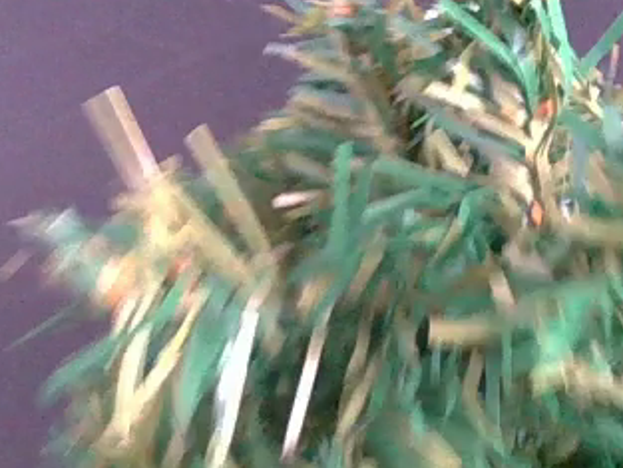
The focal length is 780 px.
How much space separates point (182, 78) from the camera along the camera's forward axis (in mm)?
456

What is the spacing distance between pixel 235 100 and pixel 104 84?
0.076 metres

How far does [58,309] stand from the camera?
15.08 inches

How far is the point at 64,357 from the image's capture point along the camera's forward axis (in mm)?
371

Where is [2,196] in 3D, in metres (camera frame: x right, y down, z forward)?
(-0.161, -0.019, 0.416)

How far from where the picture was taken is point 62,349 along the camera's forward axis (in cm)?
37.3

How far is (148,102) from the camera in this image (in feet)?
1.469

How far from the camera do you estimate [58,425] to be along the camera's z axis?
35.4cm

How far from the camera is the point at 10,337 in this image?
0.376 meters

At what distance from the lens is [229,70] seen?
0.460 meters

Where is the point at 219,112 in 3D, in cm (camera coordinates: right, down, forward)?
(-5.1, -6.7, 44.4)

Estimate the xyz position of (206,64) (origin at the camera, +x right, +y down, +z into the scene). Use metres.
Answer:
(-0.060, -0.097, 0.462)

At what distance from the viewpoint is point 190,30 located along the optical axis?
0.475 m
